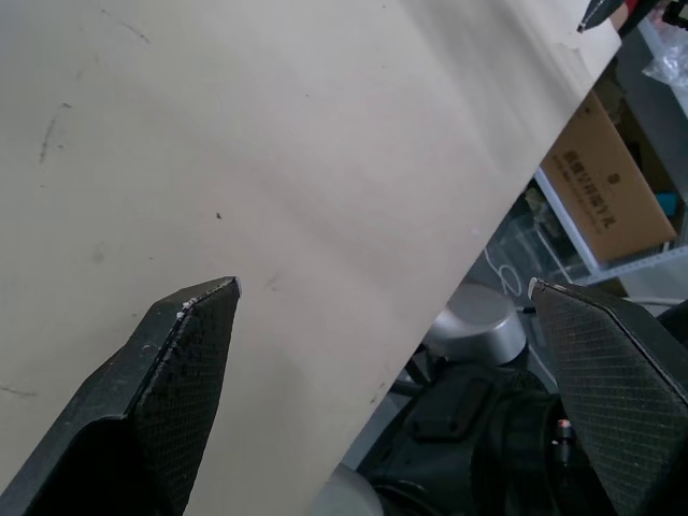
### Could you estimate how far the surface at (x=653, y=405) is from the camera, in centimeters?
It's 6 cm away.

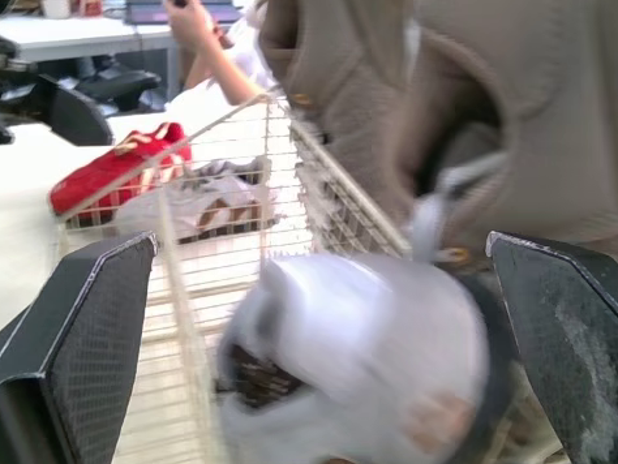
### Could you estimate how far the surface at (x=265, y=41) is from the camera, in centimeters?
It's 27 cm away.

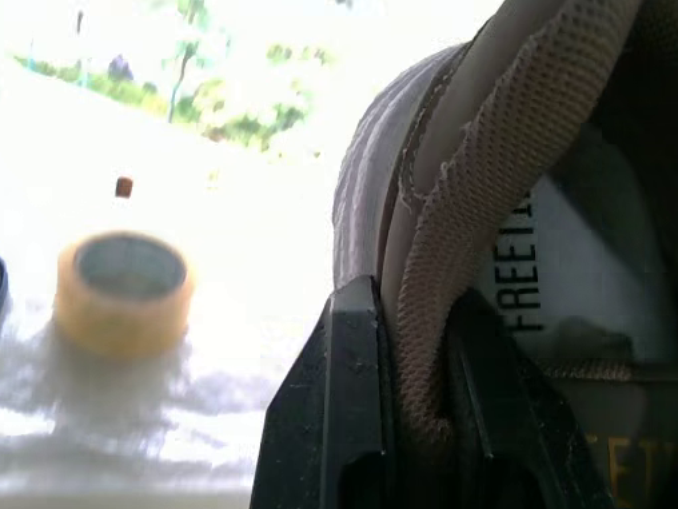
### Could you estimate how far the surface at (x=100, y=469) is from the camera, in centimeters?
It's 31 cm away.

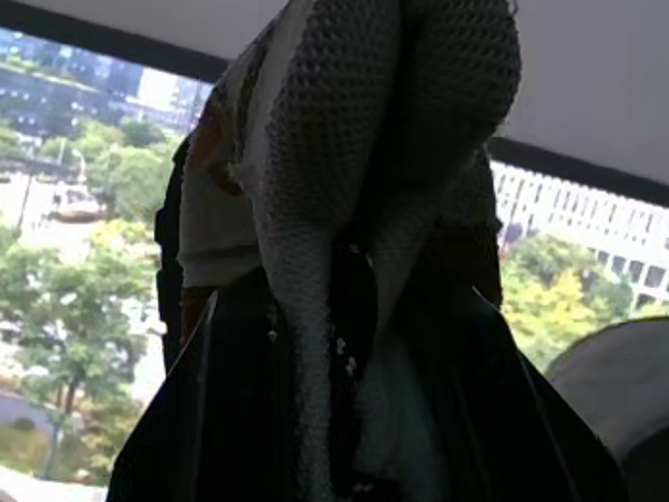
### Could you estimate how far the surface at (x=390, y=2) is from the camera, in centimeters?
It's 7 cm away.

